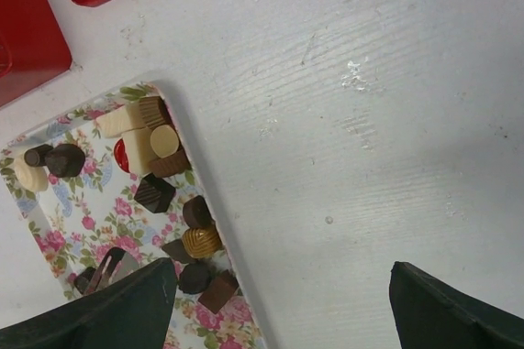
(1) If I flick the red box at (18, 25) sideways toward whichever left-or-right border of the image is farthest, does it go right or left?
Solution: Right.
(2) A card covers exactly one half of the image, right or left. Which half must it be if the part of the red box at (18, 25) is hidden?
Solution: Left.
